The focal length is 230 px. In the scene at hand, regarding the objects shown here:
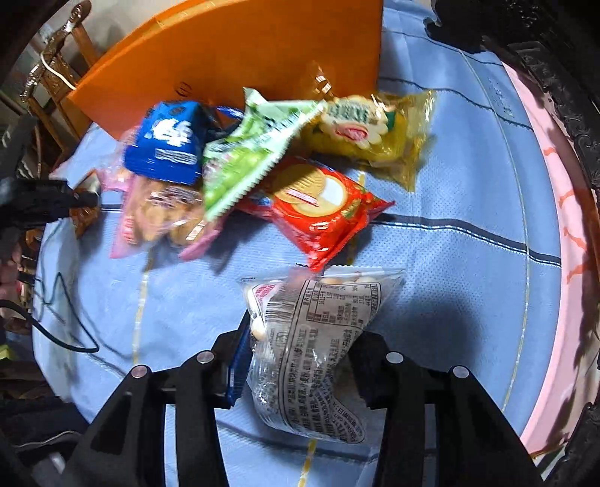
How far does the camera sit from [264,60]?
4.80 inches

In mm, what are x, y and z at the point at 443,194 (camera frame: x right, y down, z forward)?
(105, -44, 143)

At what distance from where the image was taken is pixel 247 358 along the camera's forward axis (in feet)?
0.279

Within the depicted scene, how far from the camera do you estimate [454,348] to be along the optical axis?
11.9 cm

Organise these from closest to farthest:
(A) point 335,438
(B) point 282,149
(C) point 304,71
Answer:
(A) point 335,438, (B) point 282,149, (C) point 304,71

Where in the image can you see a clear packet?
(311,348)

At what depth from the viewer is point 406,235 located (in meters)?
0.141

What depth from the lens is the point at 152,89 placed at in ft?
0.462

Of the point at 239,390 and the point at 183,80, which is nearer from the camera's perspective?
the point at 239,390

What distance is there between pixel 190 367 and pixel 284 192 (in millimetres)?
101

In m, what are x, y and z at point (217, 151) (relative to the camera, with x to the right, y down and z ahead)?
(-0.056, -0.068, 0.136)

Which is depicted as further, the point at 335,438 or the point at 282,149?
the point at 282,149

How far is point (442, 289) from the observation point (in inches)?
5.08

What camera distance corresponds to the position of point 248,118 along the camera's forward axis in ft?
0.513

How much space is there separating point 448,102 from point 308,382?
10.49 inches

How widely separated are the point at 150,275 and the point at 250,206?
0.354 feet

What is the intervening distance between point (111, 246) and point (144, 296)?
7.8 centimetres

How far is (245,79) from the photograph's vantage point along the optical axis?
5.59 inches
